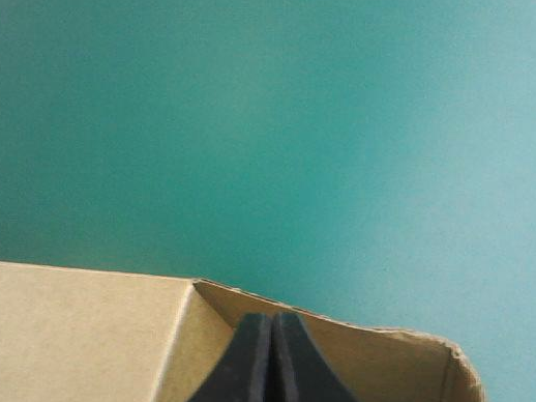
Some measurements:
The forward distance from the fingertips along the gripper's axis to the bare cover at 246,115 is thirty-four centimetres.
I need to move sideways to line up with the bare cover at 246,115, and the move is two centimetres to the left.
